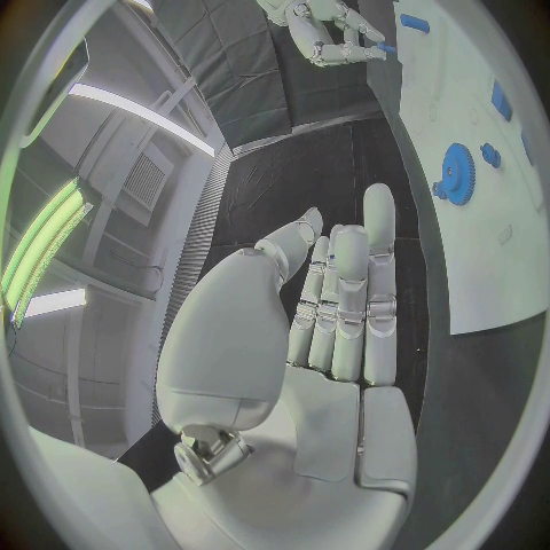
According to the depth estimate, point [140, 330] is 50 inches from the camera.
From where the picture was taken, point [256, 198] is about 40 inches away.
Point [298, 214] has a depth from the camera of 32 inches.
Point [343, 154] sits 31 inches from the camera.
